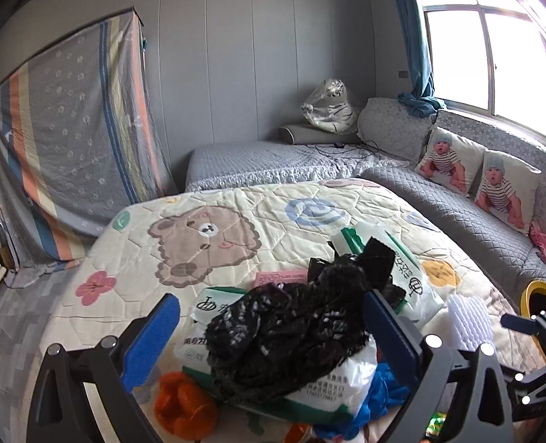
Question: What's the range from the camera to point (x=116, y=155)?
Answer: 44.0in

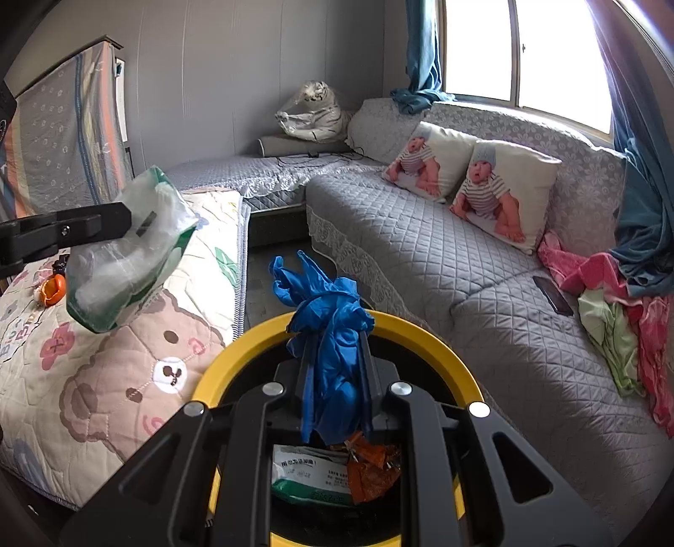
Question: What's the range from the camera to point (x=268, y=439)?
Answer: 2.4in

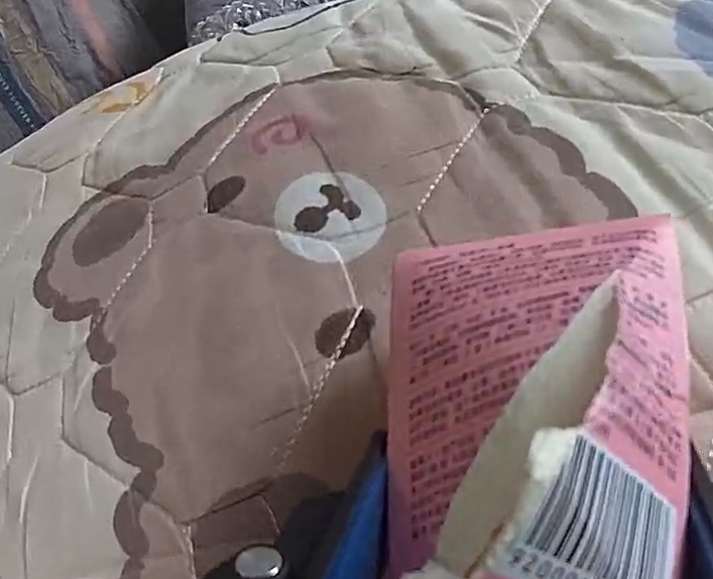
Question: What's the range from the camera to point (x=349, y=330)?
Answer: 6.7in

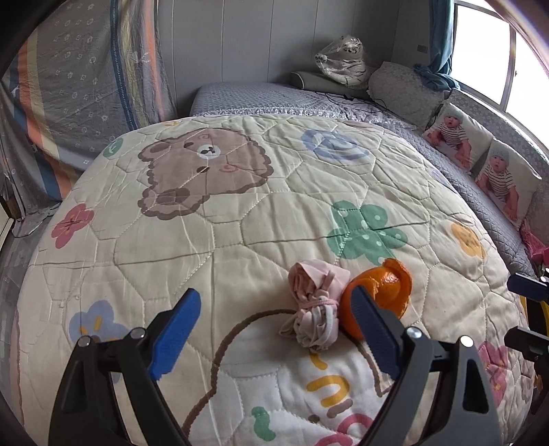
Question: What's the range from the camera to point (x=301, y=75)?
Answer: 52.0in

